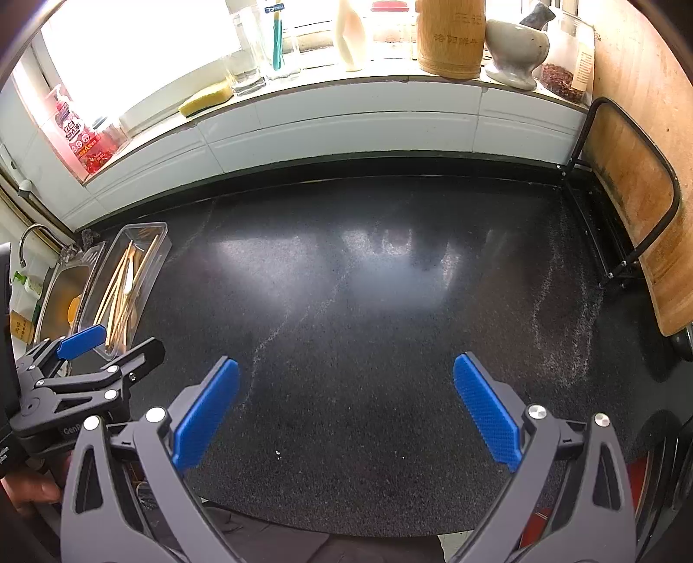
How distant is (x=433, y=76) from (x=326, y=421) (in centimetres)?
45.7

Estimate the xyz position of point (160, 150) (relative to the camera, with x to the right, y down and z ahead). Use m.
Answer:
(-0.357, -0.257, 0.364)

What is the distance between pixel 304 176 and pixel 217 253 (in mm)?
197

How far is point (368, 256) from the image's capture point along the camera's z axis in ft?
1.159

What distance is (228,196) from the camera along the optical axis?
1.513 ft

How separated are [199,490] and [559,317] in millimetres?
534

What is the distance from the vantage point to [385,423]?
258 mm

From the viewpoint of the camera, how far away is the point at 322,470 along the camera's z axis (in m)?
0.241

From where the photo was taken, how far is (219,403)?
0.091m

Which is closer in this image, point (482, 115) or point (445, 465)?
point (445, 465)

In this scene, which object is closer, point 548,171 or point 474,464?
point 474,464

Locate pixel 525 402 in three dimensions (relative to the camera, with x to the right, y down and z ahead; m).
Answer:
(0.207, 0.137, 0.238)

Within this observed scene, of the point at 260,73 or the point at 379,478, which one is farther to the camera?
the point at 260,73

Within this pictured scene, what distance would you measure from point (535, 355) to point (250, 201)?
503 mm

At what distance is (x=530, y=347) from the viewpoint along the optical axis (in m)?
0.266

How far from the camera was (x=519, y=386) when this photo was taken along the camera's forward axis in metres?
0.248

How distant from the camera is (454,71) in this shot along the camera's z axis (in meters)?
0.249

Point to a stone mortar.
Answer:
[516, 48]
